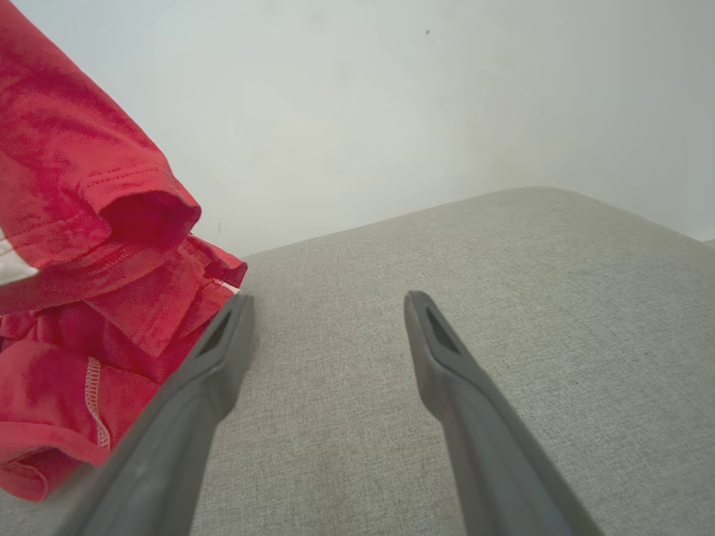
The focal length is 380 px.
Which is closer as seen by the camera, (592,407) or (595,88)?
(592,407)

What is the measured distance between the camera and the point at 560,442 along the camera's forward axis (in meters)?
0.19

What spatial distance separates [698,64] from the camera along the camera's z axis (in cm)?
64.5

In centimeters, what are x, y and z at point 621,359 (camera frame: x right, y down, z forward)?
(15.8, 5.5, 22.6)

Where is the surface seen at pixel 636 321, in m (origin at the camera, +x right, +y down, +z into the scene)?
(0.183, 0.035, 0.250)

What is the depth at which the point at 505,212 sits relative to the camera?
0.44 meters

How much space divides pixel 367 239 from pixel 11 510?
14.79 inches

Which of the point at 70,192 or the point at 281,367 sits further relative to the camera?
the point at 281,367

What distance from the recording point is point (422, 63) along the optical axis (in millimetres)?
592

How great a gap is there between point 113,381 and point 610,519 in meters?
0.26

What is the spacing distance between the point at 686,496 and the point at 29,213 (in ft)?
1.01

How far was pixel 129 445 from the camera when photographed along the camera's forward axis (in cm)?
6.1

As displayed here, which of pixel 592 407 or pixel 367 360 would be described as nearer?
pixel 592 407

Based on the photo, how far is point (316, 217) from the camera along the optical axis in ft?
2.16

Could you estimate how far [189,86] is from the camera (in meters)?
0.56

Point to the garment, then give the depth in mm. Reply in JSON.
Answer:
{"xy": [40, 242], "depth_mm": 154}

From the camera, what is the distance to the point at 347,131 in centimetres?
61.3
